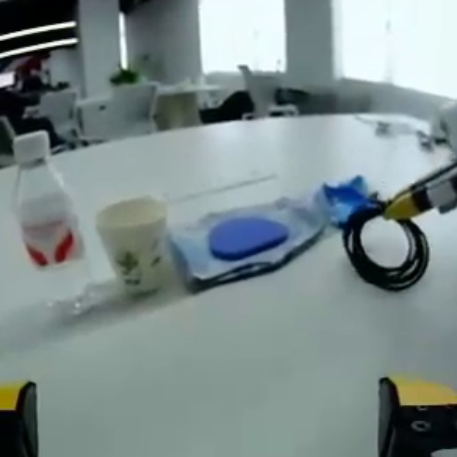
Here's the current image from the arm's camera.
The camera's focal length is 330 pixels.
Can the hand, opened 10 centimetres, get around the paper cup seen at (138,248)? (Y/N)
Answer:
Y
